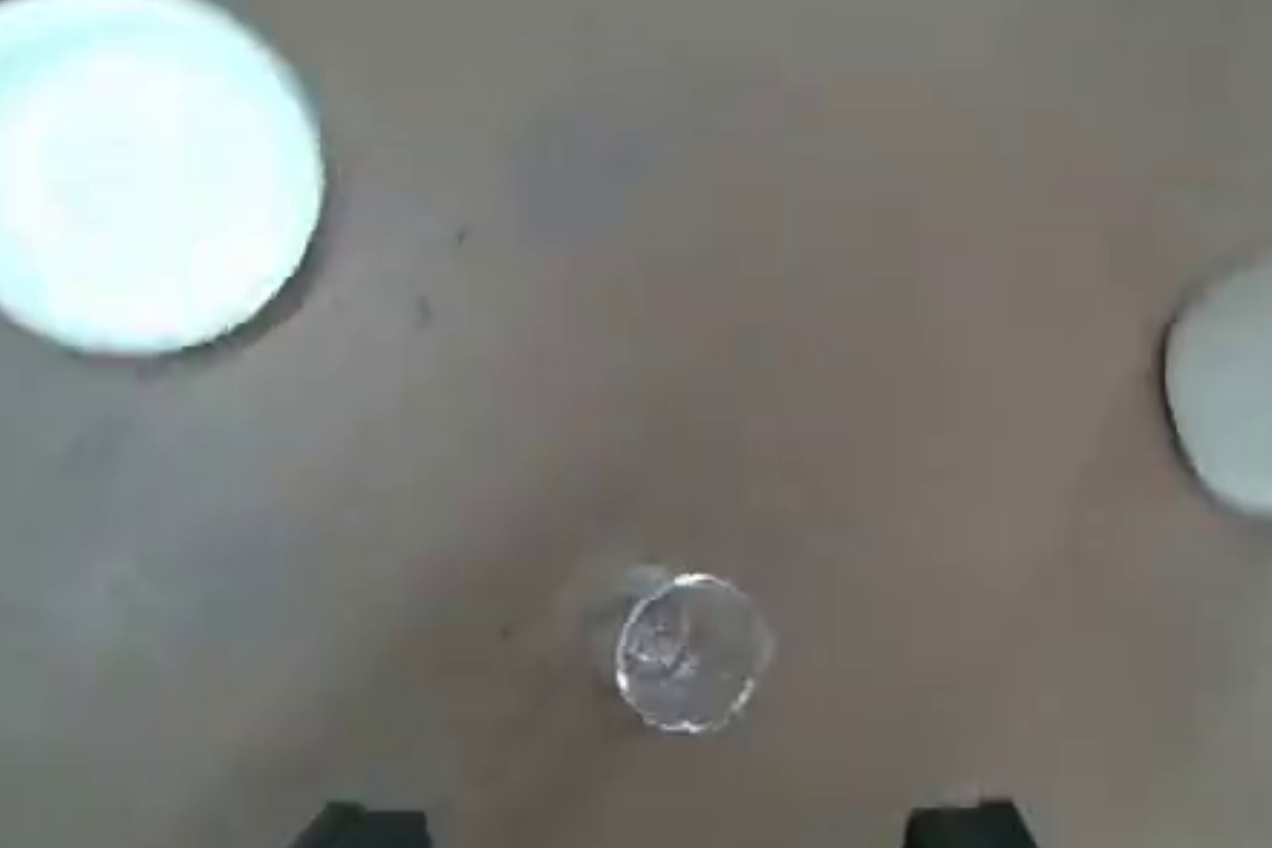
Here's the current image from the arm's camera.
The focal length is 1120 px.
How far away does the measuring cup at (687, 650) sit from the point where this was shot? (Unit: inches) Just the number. 19
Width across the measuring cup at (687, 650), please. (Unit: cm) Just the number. 8
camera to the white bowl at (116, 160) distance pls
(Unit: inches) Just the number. 16
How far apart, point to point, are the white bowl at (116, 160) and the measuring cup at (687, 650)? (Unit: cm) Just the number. 29
